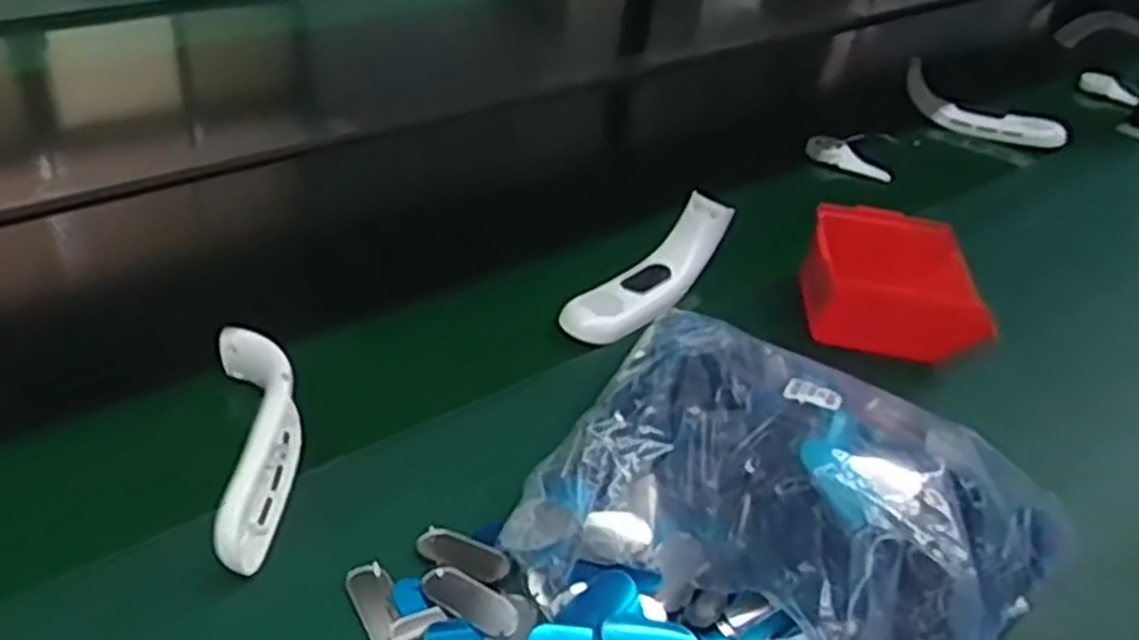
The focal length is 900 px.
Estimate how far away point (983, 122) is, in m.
1.067
